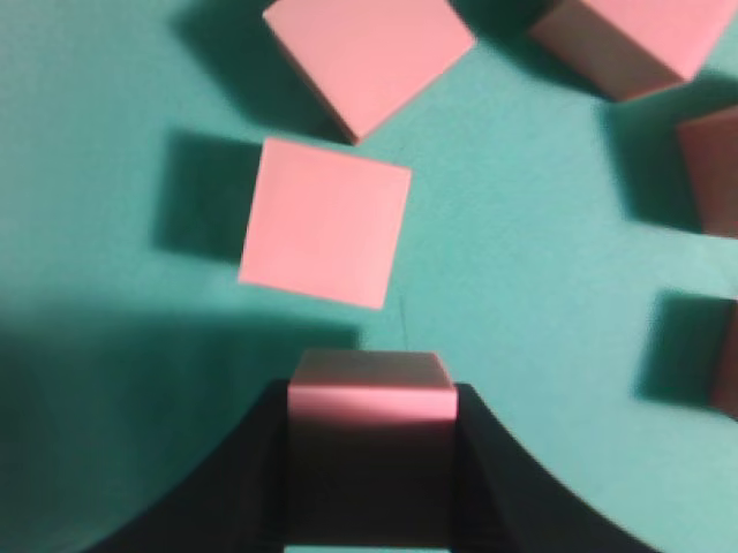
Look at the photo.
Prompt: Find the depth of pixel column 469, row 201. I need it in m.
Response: 0.15

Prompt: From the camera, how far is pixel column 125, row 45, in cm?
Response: 14

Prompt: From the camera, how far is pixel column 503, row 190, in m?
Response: 0.15

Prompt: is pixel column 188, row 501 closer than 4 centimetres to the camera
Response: No

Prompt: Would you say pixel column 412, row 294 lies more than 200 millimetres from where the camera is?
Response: No

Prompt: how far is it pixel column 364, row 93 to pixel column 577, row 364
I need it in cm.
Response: 9

